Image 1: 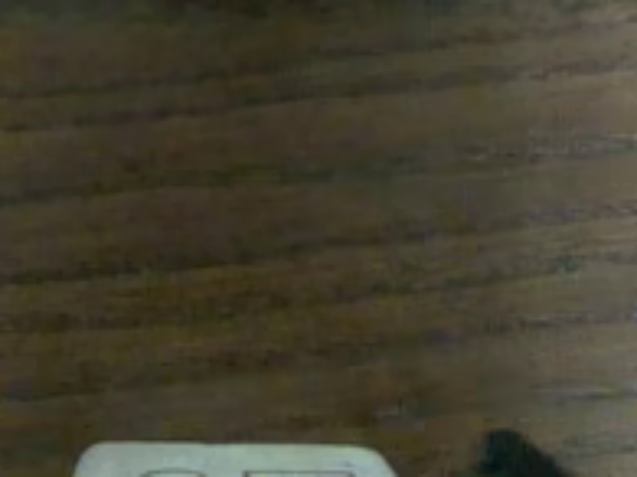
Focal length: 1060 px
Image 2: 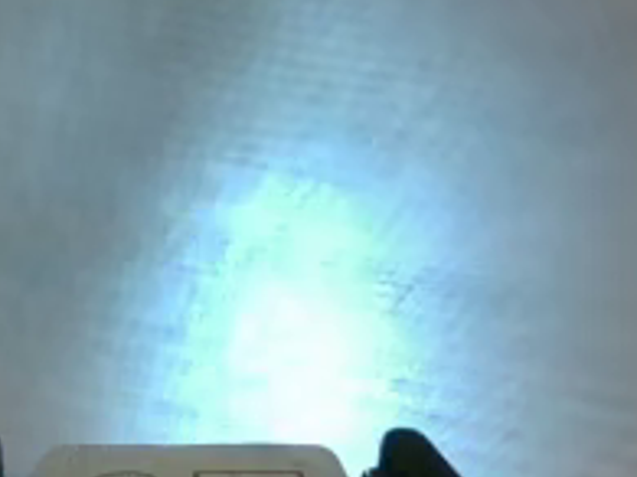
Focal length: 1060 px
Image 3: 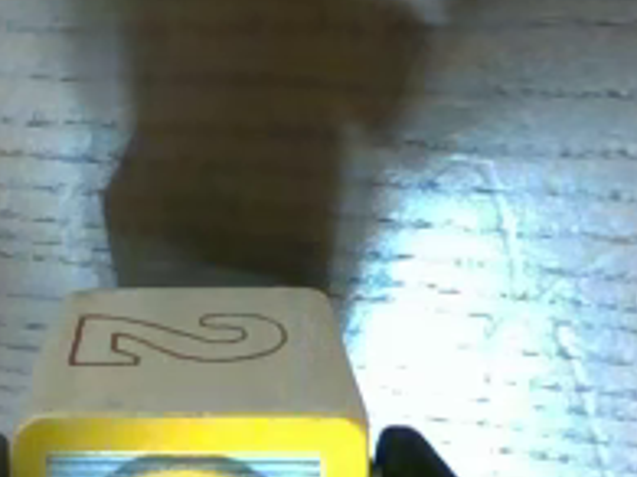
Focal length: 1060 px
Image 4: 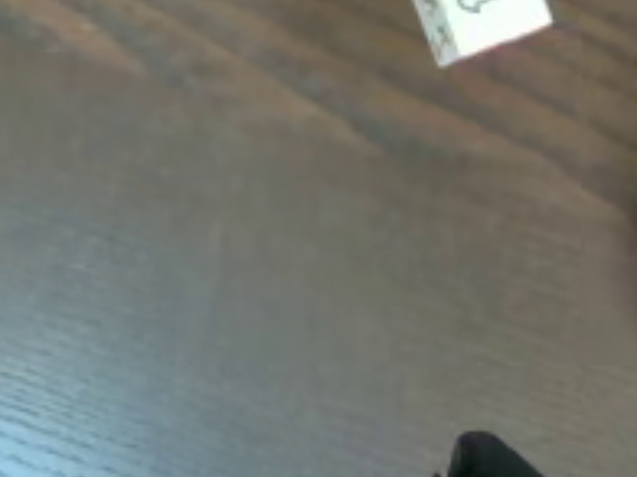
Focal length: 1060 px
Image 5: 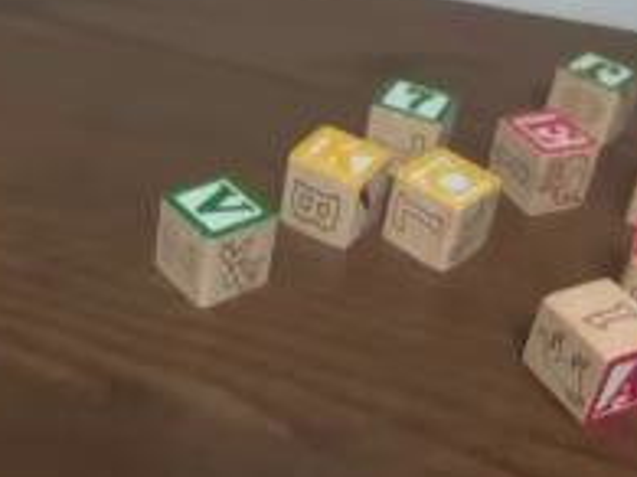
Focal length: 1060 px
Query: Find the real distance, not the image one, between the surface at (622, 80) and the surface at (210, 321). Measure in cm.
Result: 23.1 centimetres
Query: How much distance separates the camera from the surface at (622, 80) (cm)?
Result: 48.5 centimetres
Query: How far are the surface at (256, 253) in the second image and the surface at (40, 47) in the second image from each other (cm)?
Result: 6.5 centimetres
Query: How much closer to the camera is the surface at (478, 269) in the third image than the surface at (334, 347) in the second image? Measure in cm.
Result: 12.9 centimetres
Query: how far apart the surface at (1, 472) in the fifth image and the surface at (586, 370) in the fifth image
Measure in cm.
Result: 17.8 centimetres
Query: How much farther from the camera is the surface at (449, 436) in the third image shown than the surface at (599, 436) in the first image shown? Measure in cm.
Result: 2.3 centimetres
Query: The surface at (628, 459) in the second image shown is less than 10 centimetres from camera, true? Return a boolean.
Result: False
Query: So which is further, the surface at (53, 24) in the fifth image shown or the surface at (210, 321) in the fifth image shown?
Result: The surface at (53, 24) in the fifth image shown
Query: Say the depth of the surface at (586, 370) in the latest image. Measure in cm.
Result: 34.5 centimetres
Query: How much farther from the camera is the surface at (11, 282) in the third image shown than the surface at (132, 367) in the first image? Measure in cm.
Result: 2.2 centimetres
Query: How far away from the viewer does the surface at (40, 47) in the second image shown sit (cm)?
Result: 21.0 centimetres
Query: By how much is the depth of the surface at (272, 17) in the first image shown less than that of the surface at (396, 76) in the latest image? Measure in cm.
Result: 42.1 centimetres
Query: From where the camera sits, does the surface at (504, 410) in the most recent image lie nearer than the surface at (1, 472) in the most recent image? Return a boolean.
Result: False
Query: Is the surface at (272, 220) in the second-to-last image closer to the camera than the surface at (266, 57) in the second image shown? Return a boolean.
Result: False
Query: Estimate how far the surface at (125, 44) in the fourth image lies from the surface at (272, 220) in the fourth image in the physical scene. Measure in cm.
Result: 7.3 centimetres
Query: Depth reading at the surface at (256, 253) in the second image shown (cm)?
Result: 23.7 centimetres
